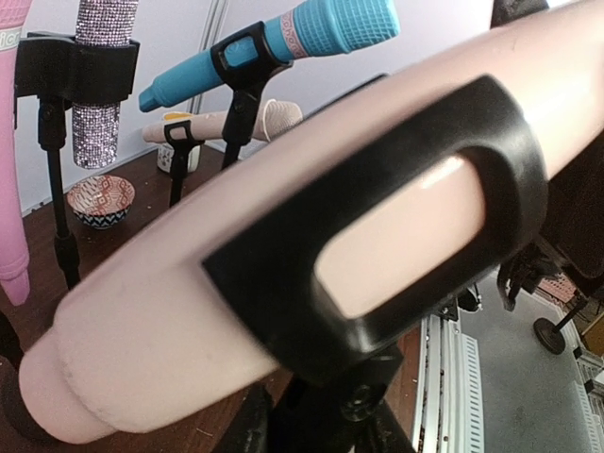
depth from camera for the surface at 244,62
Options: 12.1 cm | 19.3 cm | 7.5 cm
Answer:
19.3 cm
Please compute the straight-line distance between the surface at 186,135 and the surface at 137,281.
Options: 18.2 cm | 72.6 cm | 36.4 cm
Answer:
36.4 cm
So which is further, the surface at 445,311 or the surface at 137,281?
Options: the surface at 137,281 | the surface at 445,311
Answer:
the surface at 445,311
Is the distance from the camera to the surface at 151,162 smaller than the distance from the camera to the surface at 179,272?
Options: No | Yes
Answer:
No
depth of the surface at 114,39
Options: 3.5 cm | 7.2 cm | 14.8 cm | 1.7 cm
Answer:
14.8 cm
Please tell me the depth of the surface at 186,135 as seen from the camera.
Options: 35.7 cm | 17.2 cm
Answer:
35.7 cm
